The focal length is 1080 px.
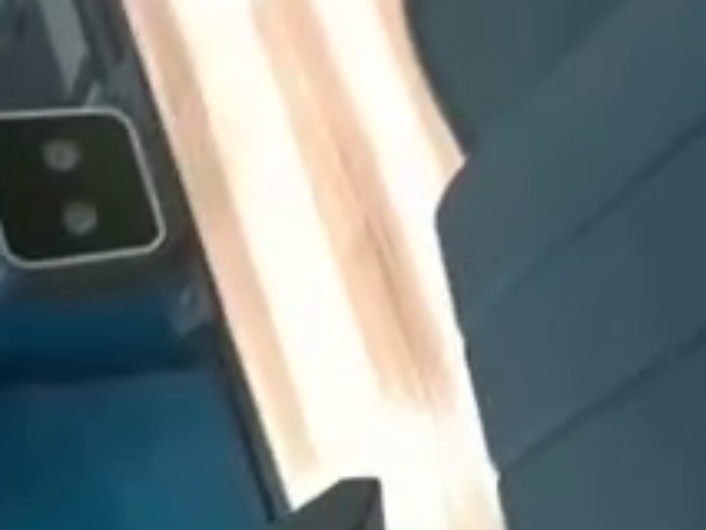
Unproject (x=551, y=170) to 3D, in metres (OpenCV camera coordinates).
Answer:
(0.026, -0.012, 0.138)

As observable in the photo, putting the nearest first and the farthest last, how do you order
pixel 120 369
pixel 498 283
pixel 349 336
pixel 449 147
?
pixel 498 283, pixel 449 147, pixel 349 336, pixel 120 369

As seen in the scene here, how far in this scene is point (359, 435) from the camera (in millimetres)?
264

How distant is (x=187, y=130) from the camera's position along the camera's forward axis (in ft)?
1.00

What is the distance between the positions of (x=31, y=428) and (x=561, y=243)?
2.084 ft

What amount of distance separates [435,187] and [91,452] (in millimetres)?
555

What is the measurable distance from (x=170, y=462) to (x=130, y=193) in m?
0.49

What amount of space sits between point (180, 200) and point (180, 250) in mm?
14

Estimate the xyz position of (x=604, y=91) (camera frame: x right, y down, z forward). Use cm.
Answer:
(3.2, -2.2, 13.2)

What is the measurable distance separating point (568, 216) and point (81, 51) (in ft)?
0.72

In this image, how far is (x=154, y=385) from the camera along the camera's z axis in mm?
786

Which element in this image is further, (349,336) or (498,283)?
(349,336)

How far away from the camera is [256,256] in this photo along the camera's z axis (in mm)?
287

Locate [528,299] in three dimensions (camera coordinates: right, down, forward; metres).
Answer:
(0.023, 0.005, 0.140)

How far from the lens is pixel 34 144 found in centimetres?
29.6

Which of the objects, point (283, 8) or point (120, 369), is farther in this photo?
point (120, 369)

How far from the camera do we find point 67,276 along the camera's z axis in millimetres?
289

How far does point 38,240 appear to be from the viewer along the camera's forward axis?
0.942 ft

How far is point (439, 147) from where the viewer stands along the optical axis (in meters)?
0.23

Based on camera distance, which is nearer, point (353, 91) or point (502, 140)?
point (502, 140)

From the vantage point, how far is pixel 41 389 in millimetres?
736

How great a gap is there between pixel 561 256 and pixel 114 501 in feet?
2.09

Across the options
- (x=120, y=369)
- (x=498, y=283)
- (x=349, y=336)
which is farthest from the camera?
(x=120, y=369)
